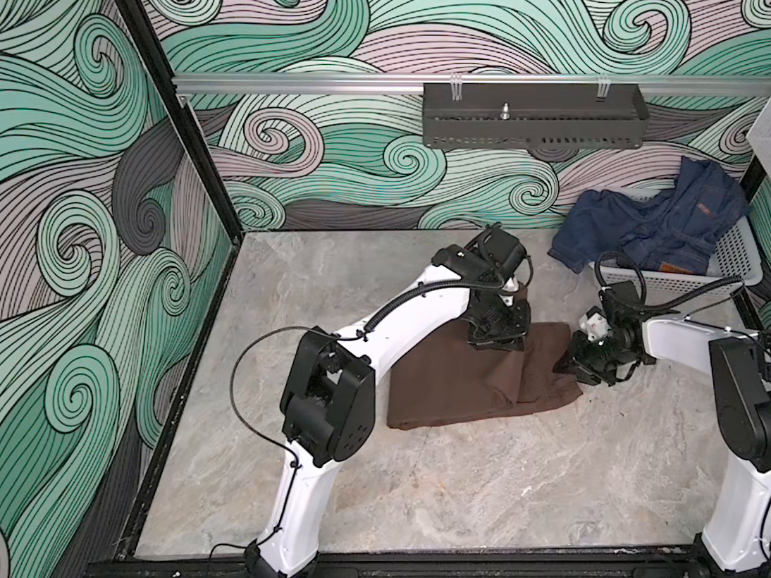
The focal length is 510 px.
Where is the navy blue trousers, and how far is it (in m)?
(705, 197), 1.142 m
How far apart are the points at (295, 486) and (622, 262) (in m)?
0.856
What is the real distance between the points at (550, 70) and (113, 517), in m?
1.091
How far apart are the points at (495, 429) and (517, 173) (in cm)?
57.7
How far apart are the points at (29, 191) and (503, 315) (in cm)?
67.0
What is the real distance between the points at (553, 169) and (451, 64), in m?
0.341
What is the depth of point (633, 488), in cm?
85.8
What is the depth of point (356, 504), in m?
0.839
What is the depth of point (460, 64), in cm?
98.6
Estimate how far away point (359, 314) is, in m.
1.098
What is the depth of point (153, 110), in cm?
96.9
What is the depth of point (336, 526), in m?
0.819
